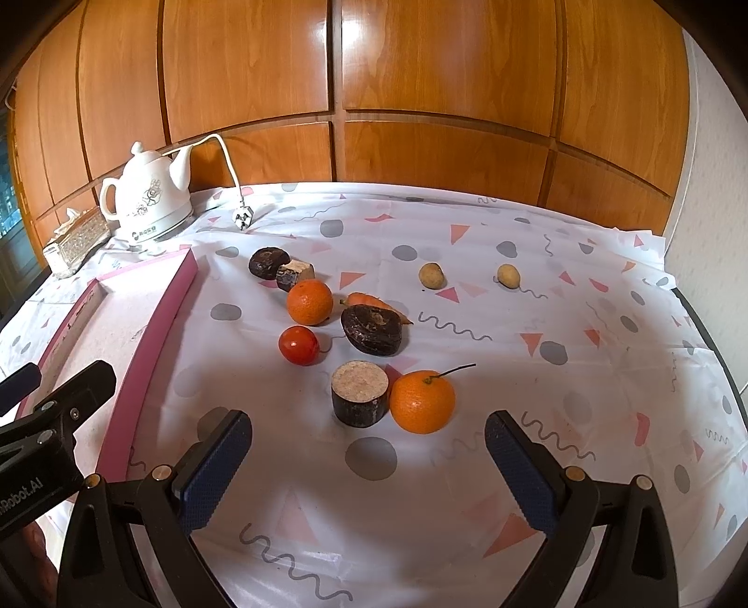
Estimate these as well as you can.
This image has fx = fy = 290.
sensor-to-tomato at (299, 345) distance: 0.199 m
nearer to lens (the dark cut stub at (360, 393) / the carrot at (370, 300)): the dark cut stub
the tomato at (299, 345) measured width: 0.030 m
